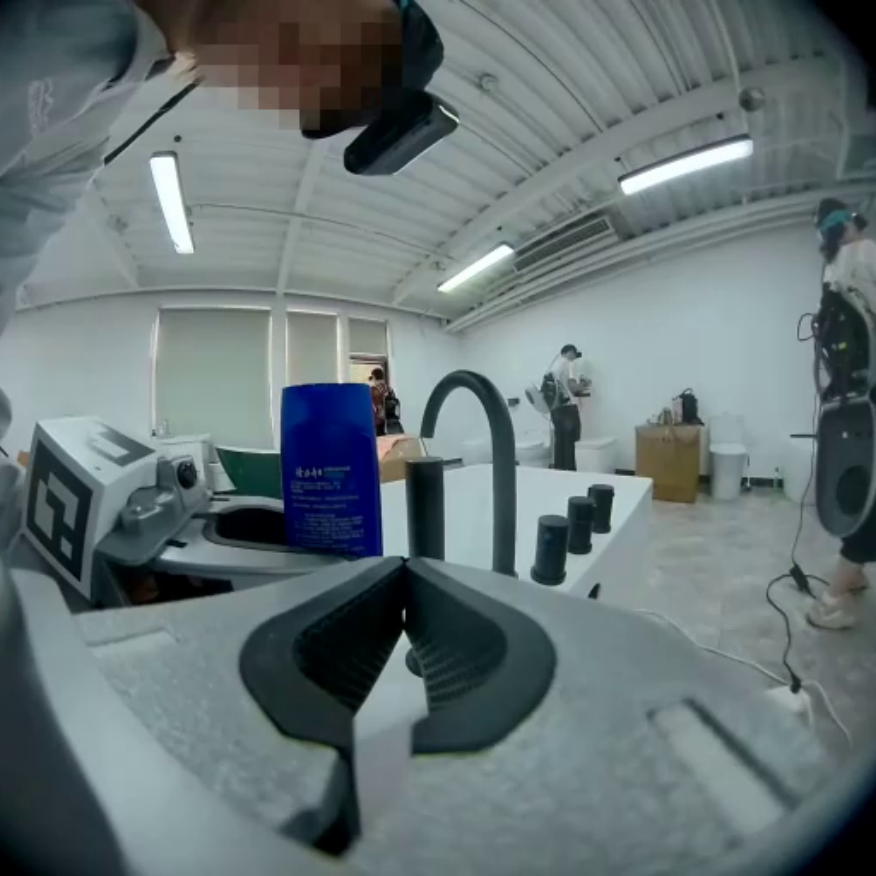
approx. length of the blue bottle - 9.2 centimetres
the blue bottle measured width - 5.2 centimetres
